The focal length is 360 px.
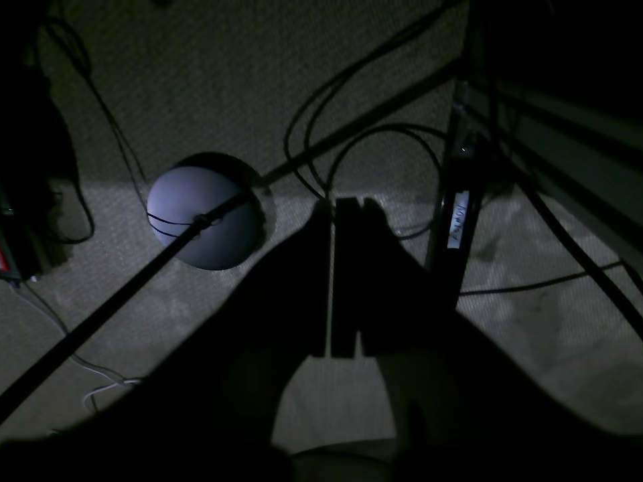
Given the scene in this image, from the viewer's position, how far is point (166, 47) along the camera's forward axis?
78.2cm

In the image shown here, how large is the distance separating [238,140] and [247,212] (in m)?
0.172

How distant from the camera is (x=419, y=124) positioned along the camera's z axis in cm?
76.6

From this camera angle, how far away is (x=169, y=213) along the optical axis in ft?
3.217

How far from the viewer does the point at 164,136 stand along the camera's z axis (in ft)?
2.882

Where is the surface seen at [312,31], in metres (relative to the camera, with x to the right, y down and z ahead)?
(-0.016, -0.411, 0.719)

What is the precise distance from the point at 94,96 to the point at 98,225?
34.1 centimetres

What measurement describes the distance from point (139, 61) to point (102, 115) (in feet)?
0.541

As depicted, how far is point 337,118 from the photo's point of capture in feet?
2.598

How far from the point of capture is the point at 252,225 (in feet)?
3.045

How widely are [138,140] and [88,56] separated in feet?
0.624

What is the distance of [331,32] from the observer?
2.342 ft

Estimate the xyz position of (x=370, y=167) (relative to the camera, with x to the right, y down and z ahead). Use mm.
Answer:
(113, -168, 827)

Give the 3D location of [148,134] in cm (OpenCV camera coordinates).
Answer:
(-40.1, -24.8, 88.3)

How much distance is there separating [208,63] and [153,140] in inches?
9.22

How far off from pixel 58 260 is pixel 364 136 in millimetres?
940

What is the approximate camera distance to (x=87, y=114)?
0.879 metres

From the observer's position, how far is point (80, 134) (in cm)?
90.5
